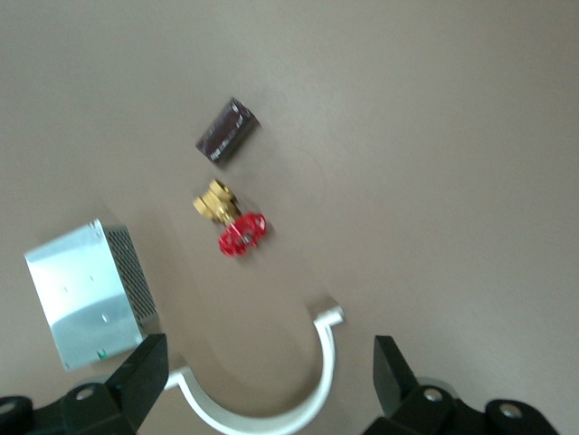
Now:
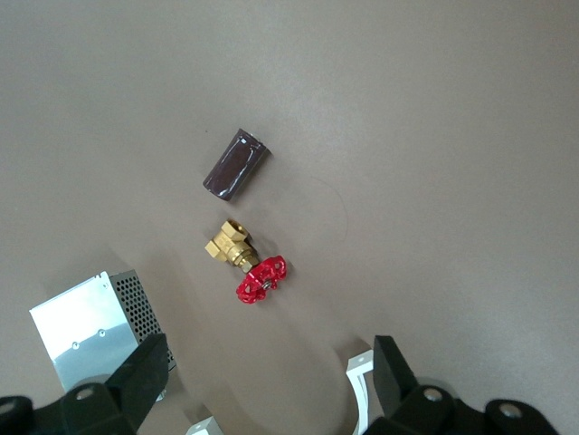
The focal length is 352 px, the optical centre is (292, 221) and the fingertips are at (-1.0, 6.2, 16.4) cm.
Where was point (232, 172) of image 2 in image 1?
[223, 136]
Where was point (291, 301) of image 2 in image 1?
[269, 258]
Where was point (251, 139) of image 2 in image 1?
[242, 107]
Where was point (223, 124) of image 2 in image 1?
[217, 94]
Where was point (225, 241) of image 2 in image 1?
[212, 199]
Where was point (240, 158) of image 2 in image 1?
[230, 124]
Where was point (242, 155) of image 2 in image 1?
[233, 122]
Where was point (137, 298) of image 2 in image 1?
[127, 251]
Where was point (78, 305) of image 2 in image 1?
[72, 256]
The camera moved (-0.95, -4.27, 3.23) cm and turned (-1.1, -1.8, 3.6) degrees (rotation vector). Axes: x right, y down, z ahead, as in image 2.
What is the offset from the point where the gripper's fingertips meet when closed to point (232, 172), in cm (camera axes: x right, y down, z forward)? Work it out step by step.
In image 1: (223, 136)
Lens distortion: small
With the camera's turn undone = (223, 136) rotated by (1.1, 1.8, -3.6) degrees = (229, 133)
Shift in y = 133 - 172 = -39 px
Pixels from centre = 133 - 221 = -88 px
Depth = (focal length * move down - pixels from centre * move ahead) / shift = (352 * (-4.27) - (-88) * 3.23) / (-39) = (-1503.04 - (-284.24)) / (-39) = -1218.8 / (-39) = 31.3 cm
Right of the camera = (x - centre x) * depth / focal length = (232 - 292) * 31.3 / 352 = -5.3 cm
Down from the camera = (y - centre y) * depth / focal length = (172 - 221) * 31.3 / 352 = -4.4 cm
Offset = (right, down, depth) - fingertips = (-5.3, -4.4, 31.3) - (-1.0, 6.2, 16.4) = (-4.3, -10.6, 14.9) cm
Is that point where the fingertips would close? no
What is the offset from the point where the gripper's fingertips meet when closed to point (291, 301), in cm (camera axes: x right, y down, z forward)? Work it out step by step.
In image 1: (269, 258)
Lens distortion: small
With the camera's turn undone = (269, 258) rotated by (1.1, 1.8, -3.6) degrees = (282, 252)
Shift in y = 252 - 301 = -49 px
Pixels from centre = 252 - 221 = 31 px
Depth = (focal length * move down - pixels from centre * move ahead) / shift = (352 * (-4.27) - 31 * 3.23) / (-49) = (-1503.04 - 100.13) / (-49) = -1603.17 / (-49) = 32.7 cm
Right of the camera = (x - centre x) * depth / focal length = (291 - 292) * 32.7 / 352 = -0.1 cm
Down from the camera = (y - centre y) * depth / focal length = (301 - 221) * 32.7 / 352 = 7.4 cm
Offset = (right, down, depth) - fingertips = (-0.1, 7.4, 32.7) - (-1.0, 6.2, 16.4) = (0.9, 1.2, 16.3) cm
Is that point where the fingertips would close? no
